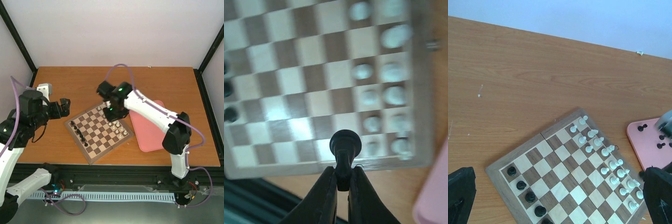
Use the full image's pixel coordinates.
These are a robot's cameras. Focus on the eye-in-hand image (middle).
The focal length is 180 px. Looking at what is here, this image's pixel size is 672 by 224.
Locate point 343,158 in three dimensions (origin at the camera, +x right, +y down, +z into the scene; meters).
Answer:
(0.004, 0.023, 0.088)

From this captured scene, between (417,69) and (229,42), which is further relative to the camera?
(229,42)

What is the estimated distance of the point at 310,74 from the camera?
8.41 inches

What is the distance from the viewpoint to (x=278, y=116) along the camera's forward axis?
0.767 ft

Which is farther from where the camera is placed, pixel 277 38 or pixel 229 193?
pixel 229 193

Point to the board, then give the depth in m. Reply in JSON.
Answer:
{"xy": [310, 100], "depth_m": 0.222}

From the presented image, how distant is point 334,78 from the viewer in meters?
0.211

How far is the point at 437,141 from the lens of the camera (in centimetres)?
23.8

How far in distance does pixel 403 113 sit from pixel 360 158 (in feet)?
0.257

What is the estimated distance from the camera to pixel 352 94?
21.3 centimetres

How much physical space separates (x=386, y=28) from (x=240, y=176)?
275mm

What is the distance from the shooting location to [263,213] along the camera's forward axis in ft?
1.025

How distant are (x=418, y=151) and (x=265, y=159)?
0.665 feet

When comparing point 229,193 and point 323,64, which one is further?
point 229,193

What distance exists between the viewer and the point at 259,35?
209mm

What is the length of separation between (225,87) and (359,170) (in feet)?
0.701

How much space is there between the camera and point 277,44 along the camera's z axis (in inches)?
8.23

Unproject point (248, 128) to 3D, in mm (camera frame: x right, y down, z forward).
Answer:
(-115, 22, 245)
